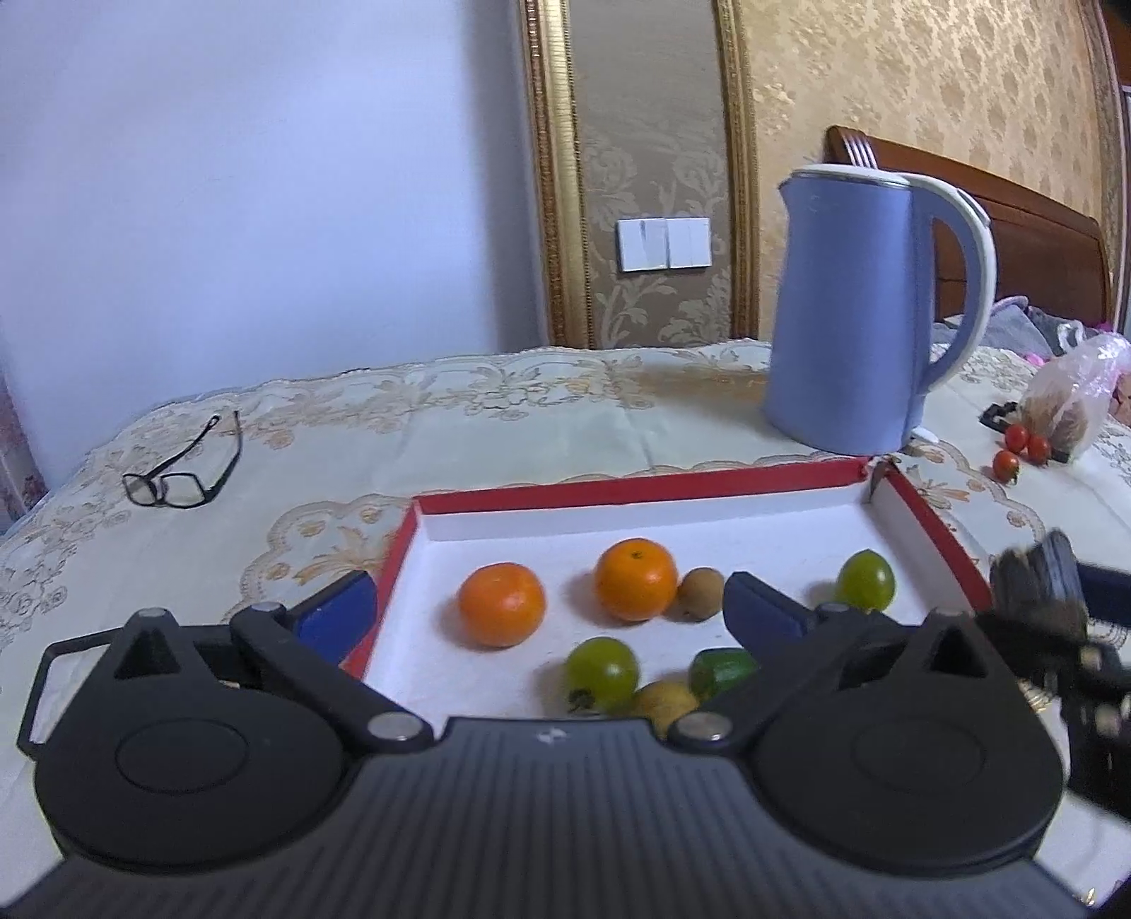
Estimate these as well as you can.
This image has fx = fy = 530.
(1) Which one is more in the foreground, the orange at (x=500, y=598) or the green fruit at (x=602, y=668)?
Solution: The green fruit is nearer the lens.
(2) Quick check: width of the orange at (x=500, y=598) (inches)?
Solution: Around 1.6 in across.
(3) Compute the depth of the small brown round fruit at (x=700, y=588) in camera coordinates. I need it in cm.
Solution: About 24.8 cm from the camera.
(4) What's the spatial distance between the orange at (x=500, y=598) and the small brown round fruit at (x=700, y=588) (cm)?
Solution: About 9.8 cm.
